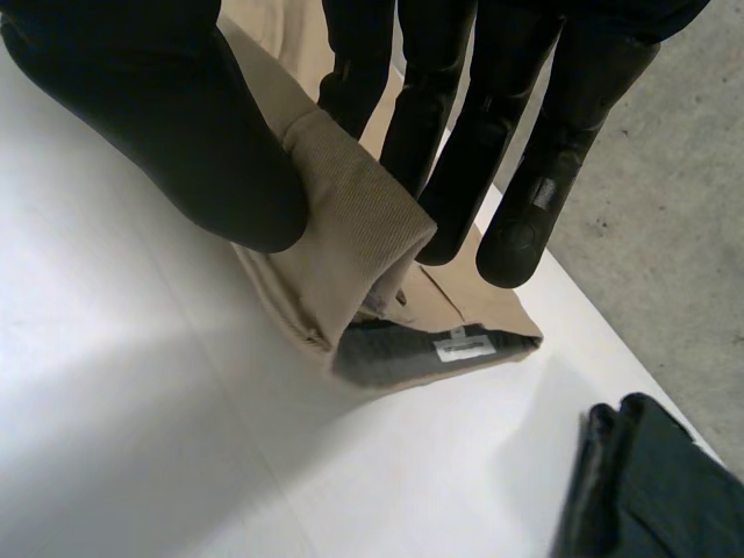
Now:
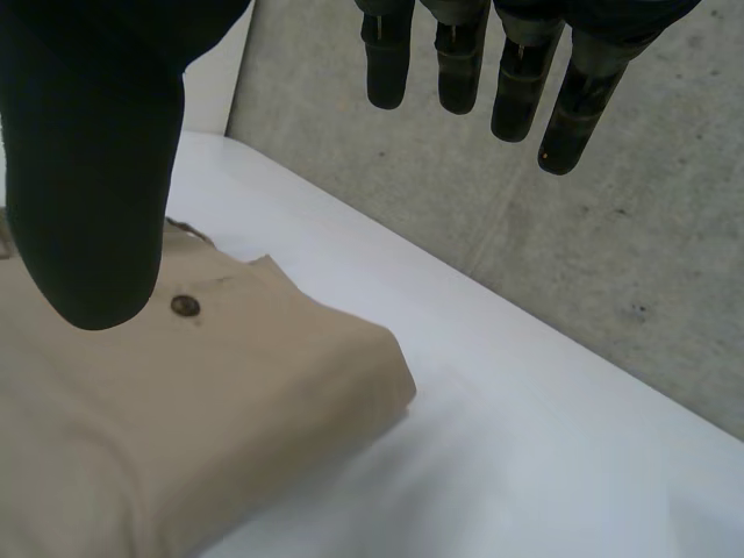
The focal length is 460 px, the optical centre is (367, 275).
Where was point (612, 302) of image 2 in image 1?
[581, 212]
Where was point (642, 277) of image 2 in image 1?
[616, 197]
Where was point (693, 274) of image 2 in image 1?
[658, 207]
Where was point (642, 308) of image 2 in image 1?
[604, 224]
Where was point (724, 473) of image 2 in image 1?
[604, 361]
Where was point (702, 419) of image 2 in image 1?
[610, 327]
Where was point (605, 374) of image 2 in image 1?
[549, 268]
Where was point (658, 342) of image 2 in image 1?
[604, 257]
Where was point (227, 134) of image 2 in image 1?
out of view
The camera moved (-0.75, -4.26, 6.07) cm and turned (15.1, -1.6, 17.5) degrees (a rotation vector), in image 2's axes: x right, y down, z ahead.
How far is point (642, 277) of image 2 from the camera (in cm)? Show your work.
Match in image 1: (616, 197)
Lens distortion: small
With the camera's turn undone = (616, 197) rotated by (-15.1, 1.6, -17.5) degrees = (608, 245)
Shift in x = 608 - 642 = -34 px
Pixels from centre = 608 - 367 = 241 px
Depth = (focal length × move right - pixels from centre × move ahead) / shift = (460 × (-0.75) - 241 × 6.07) / (-34) = (-345 - 1462.87) / (-34) = -1807.87 / (-34) = 53.2 cm
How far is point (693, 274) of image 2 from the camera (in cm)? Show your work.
Match in image 1: (658, 207)
Lens distortion: small
With the camera's turn undone = (658, 207) rotated by (-15.1, 1.6, -17.5) degrees = (652, 241)
Shift in x = 652 - 693 = -41 px
Pixels from centre = 652 - 367 = 285 px
Depth = (focal length × move right - pixels from centre × move ahead) / shift = (460 × (-0.75) - 285 × 6.07) / (-41) = (-345 - 1729.95) / (-41) = -2074.95 / (-41) = 50.6 cm
